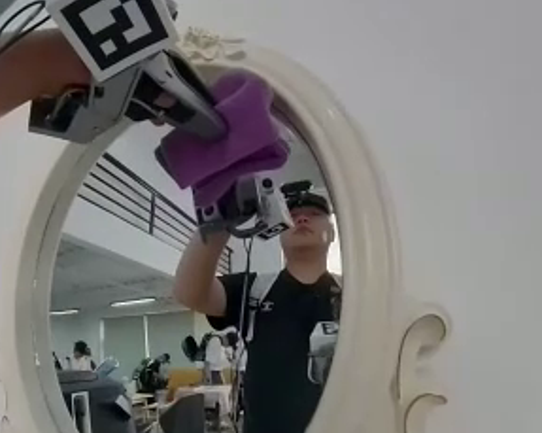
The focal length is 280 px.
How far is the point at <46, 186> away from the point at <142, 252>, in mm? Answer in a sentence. The vector from the point at <46, 186> to the point at <142, 252> has a length of 3488mm.
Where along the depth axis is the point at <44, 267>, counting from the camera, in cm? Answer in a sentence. Seen from the camera, the point at <44, 267> lies at a depth of 38.6cm.
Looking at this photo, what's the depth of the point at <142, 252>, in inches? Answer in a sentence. The camera is separated from the point at <142, 252> by 141.1in.
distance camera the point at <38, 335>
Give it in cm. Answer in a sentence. The point at <38, 335> lies at roughly 33.4cm from the camera.
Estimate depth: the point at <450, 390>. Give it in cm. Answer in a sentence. From the viewpoint of this photo, the point at <450, 390> is 16.9cm away.
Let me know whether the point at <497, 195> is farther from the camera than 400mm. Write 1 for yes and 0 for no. 0
